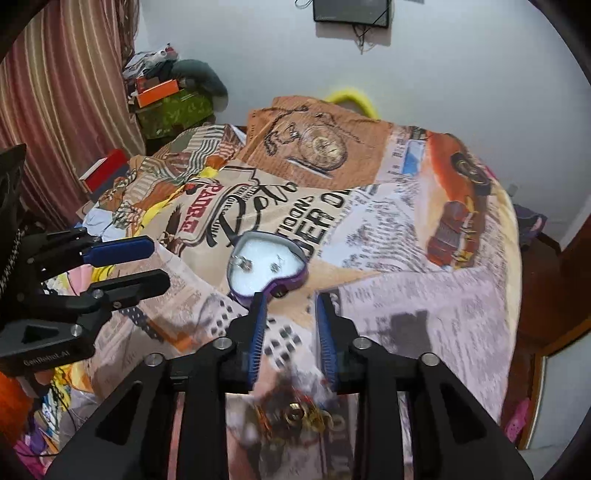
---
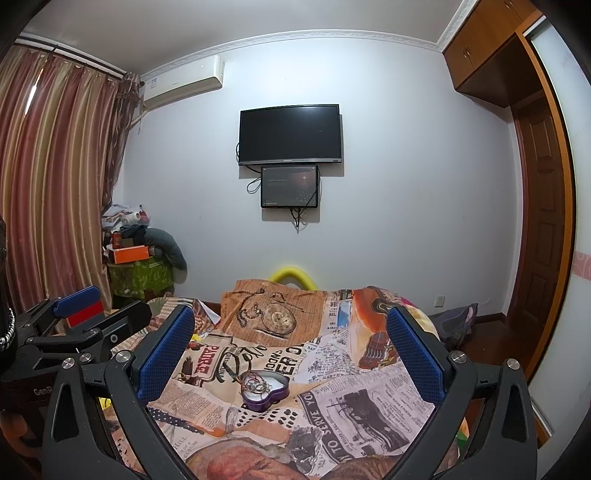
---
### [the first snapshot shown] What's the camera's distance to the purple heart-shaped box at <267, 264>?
The purple heart-shaped box at <267, 264> sits about 291 millimeters away.

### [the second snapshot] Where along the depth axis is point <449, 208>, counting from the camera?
Approximately 1406 millimeters.

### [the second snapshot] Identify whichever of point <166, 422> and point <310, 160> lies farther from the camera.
Point <310, 160> is further away.

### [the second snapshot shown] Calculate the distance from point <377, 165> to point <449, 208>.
I get 662 millimeters.

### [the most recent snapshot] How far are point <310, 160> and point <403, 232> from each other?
approx 842 millimeters

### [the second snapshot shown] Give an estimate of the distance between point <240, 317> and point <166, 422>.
It's about 501 millimeters.

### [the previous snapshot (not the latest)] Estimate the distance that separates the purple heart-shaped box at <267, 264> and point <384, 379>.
Close to 240 millimeters.

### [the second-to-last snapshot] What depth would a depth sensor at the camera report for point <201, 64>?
It's about 1098 millimeters away.

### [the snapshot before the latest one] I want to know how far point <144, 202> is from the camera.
Close to 670 millimeters.

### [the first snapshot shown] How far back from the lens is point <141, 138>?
Roughly 1379 millimeters from the viewpoint.

